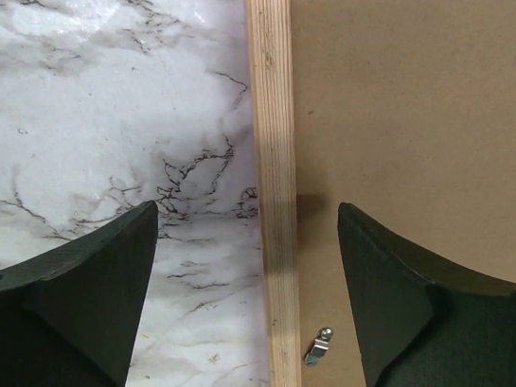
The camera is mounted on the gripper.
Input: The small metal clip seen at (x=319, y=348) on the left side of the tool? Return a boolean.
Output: False
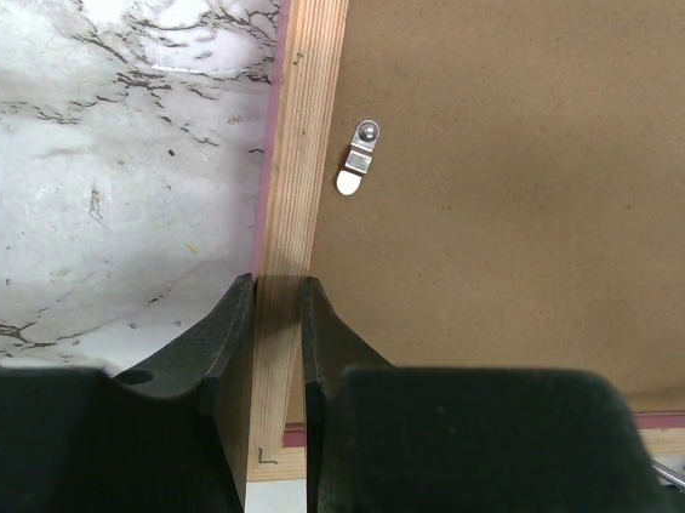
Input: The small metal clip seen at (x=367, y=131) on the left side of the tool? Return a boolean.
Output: False
